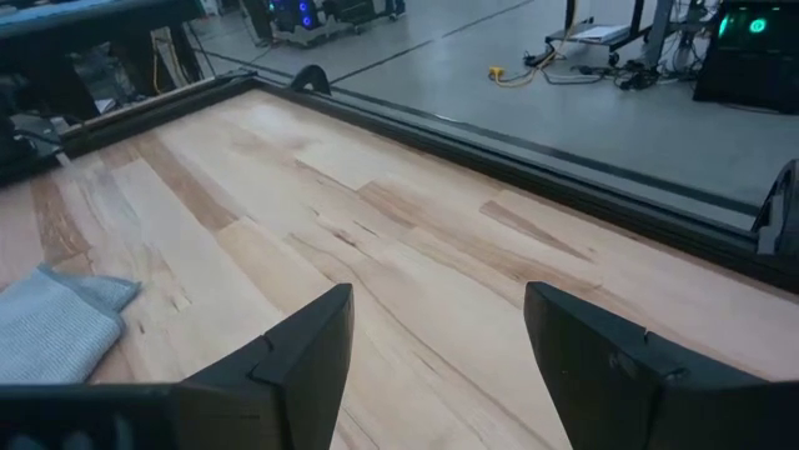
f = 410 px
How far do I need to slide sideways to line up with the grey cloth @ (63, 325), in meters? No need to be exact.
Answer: left: 0.26 meters
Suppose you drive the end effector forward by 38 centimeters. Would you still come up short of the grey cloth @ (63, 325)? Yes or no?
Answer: no
